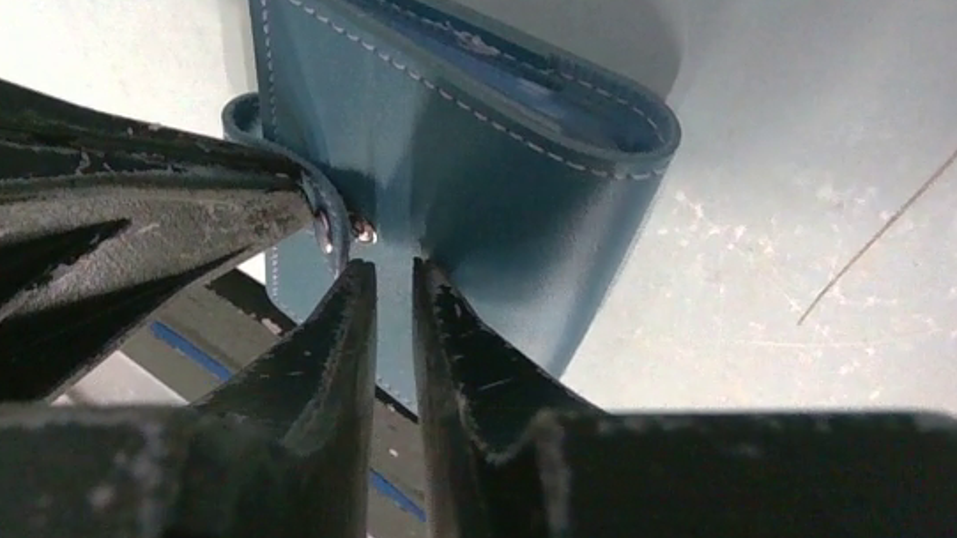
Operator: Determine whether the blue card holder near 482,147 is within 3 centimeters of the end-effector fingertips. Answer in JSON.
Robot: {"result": false}
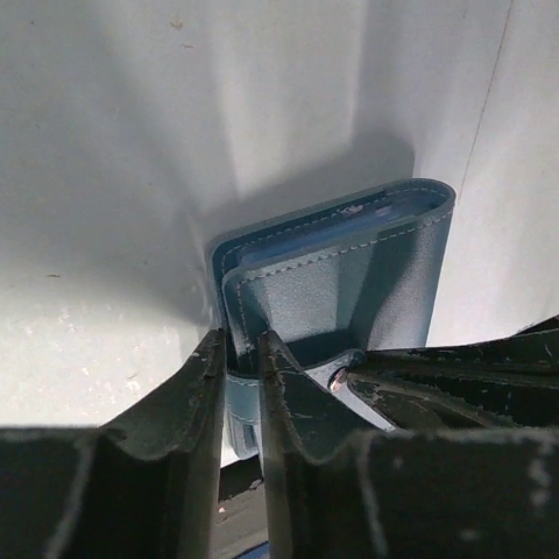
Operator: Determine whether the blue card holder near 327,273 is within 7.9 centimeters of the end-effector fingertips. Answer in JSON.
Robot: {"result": true}
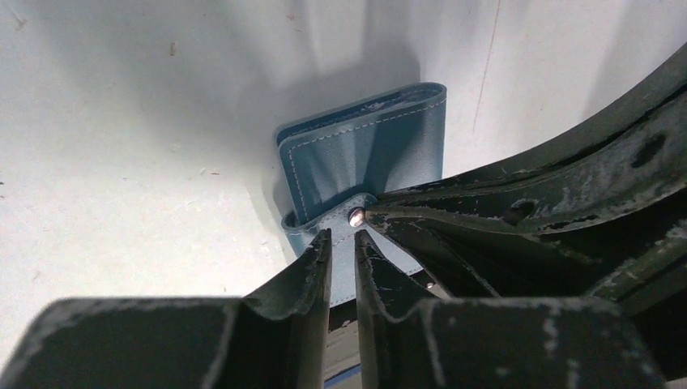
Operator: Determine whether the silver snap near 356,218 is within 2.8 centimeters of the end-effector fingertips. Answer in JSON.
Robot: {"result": true}
